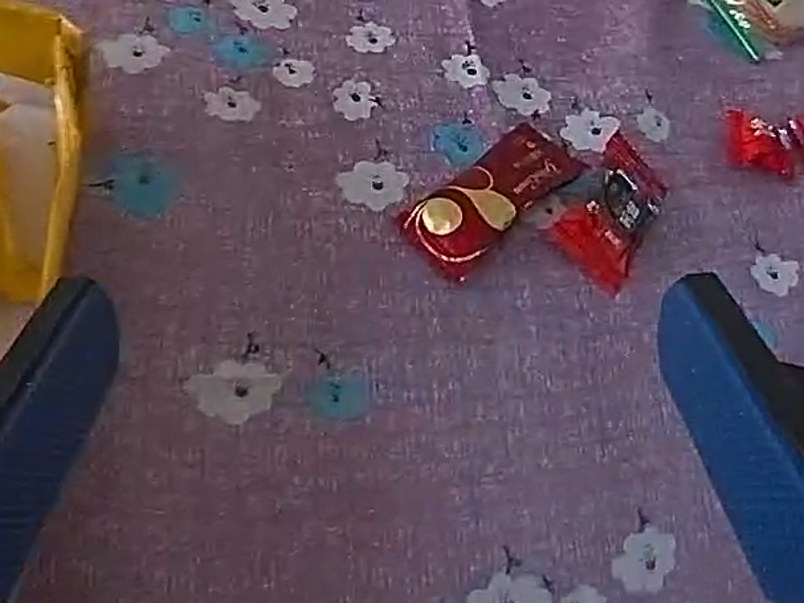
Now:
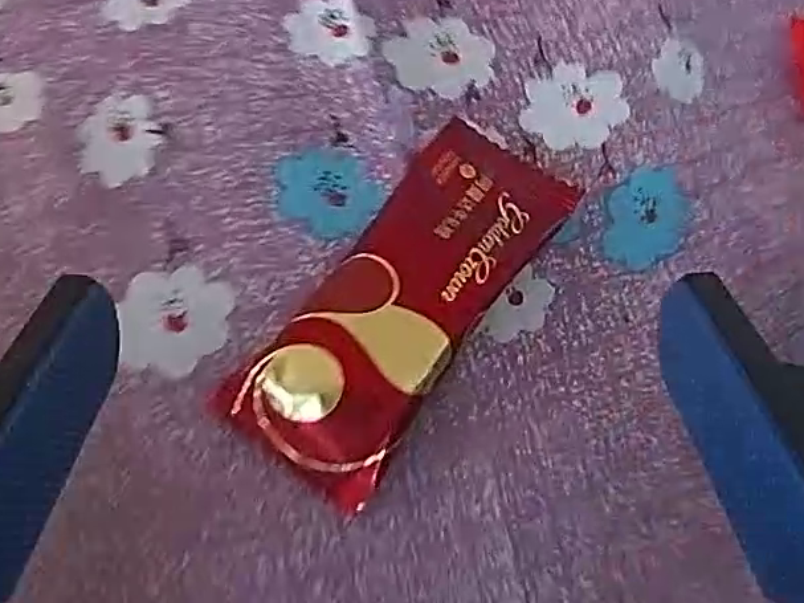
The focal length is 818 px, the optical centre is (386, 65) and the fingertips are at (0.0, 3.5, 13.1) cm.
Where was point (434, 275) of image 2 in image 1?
[509, 184]
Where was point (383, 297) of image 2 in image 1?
[483, 186]
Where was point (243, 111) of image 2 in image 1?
[418, 99]
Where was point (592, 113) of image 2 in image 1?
[600, 135]
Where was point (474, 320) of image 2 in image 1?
[527, 207]
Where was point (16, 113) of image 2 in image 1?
[298, 78]
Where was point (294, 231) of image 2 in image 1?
[440, 156]
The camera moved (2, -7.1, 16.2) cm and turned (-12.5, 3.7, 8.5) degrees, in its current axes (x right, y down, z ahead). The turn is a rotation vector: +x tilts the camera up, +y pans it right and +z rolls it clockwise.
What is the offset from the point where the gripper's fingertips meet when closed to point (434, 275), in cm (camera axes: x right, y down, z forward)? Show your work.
Match in image 1: (509, 184)
Lens distortion: small
Corrected for the turn = (509, 184) rotated by (12.5, -3.7, -8.5) degrees = (458, -10)
Parallax in y = -10 - 275 = -285 px
Pixels from centre = -10 - 65 = -75 px
Depth = (focal length * move down - pixels from centre * move ahead) / parallax = (818 * (-7.1) - (-75) * 16.2) / (-285) = (-5807.8 - (-1215)) / (-285) = -4592.8 / (-285) = 16.1 cm
Right of the camera = (x - centre x) * depth / focal length = (434 - 386) * 16.1 / 818 = 0.9 cm
Down from the camera = (y - centre y) * depth / focal length = (275 - 65) * 16.1 / 818 = 4.1 cm
From the fingertips = (right, down, depth) - fingertips = (0.9, 4.1, 16.1) - (0.0, 3.5, 13.1) = (0.9, 0.6, 3.0) cm
Is that point where the fingertips would close? no
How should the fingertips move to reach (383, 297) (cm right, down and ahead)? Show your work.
Match in image 1: (483, 186)
Lens distortion: small
Corrected for the turn = (483, 186) rotated by (12.5, -3.7, -8.5) degrees = (433, -5)
Parallax in y = -5 - 297 = -302 px
Pixels from centre = -5 - 65 = -70 px
Depth = (focal length * move down - pixels from centre * move ahead) / parallax = (818 * (-7.1) - (-70) * 16.2) / (-302) = (-5807.8 - (-1134)) / (-302) = -4673.8 / (-302) = 15.5 cm
Right of the camera = (x - centre x) * depth / focal length = (383 - 386) * 15.5 / 818 = -0.1 cm
Down from the camera = (y - centre y) * depth / focal length = (297 - 65) * 15.5 / 818 = 4.4 cm
From the fingertips = (right, down, depth) - fingertips = (-0.1, 4.4, 15.5) - (0.0, 3.5, 13.1) = (-0.1, 0.9, 2.4) cm
Is that point where the fingertips would close? no
